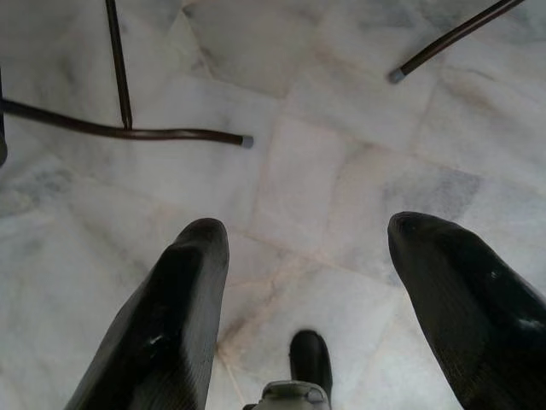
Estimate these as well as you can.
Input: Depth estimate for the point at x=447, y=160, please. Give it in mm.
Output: 672 millimeters.
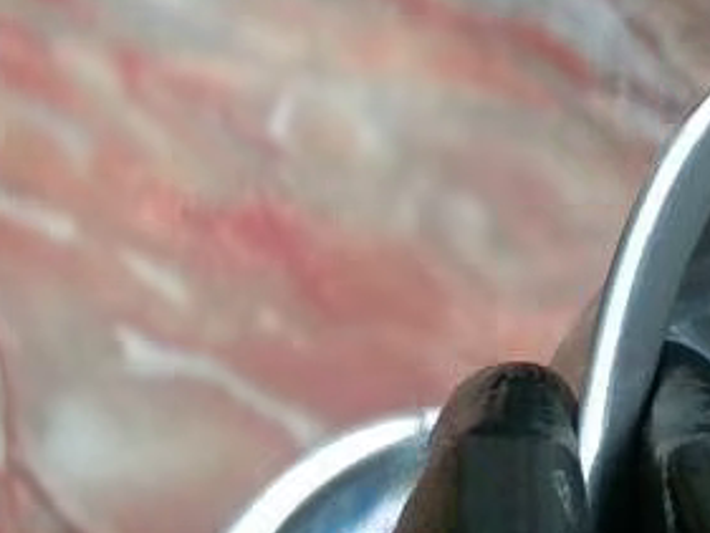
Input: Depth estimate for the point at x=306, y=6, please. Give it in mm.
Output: 435 millimeters.
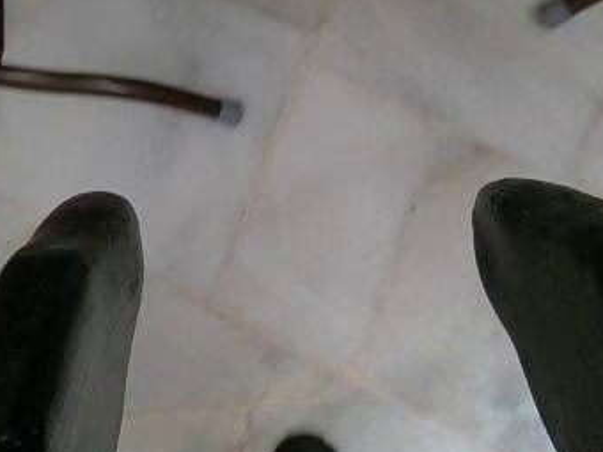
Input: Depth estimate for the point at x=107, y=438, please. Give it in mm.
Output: 79 millimeters.
